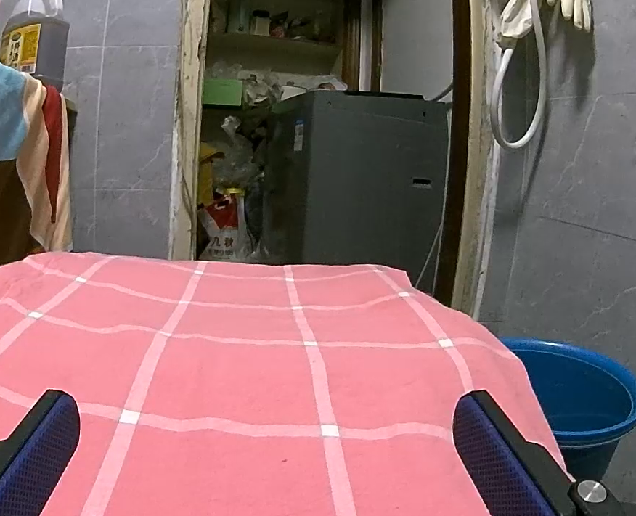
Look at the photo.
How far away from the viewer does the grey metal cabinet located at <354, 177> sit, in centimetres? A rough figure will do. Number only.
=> 133
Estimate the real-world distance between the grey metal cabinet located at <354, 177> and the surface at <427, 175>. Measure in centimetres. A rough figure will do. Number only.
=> 27
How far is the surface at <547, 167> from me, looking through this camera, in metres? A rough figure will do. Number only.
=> 0.97
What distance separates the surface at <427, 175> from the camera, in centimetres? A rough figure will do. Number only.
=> 142
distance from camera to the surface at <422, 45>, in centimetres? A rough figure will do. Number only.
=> 158
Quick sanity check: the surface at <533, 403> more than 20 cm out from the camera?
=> yes
